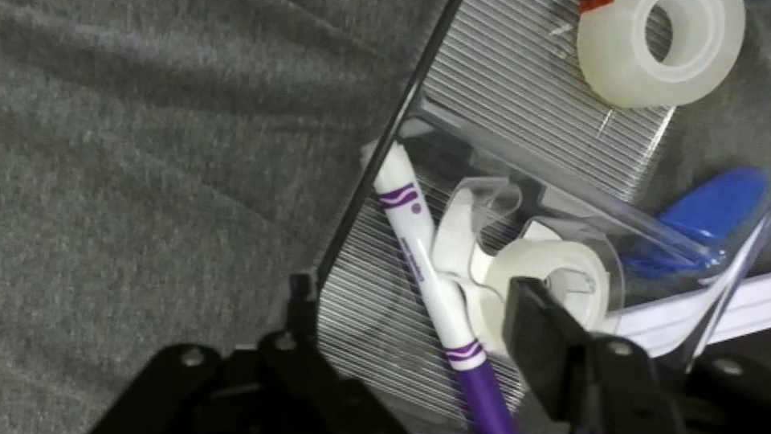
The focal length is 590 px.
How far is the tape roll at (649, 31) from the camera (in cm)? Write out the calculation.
True size ≈ 6.3 cm
Edges: (578, 31), (744, 31)
Size in pixels = 744 - 578 = 166 px
Depth = focal length * true size / size in pixels = 590 * 6.3 / 166 = 22.4 cm
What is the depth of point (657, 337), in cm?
25.4
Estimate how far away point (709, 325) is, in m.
0.26
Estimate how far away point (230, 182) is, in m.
0.23
